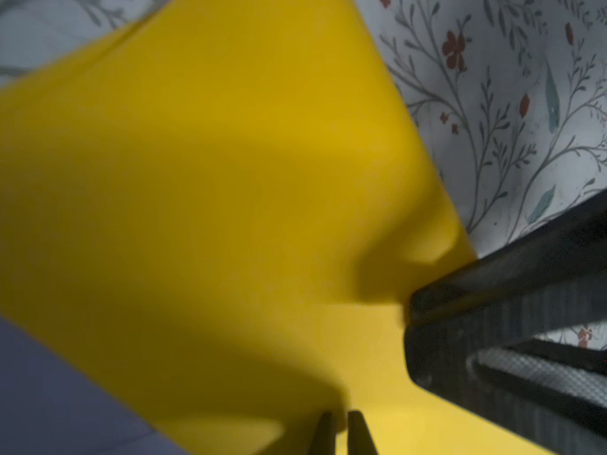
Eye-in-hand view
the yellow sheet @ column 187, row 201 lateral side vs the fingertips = left
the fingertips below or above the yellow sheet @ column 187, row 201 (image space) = below
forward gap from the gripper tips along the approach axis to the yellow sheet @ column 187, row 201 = 0.6 cm
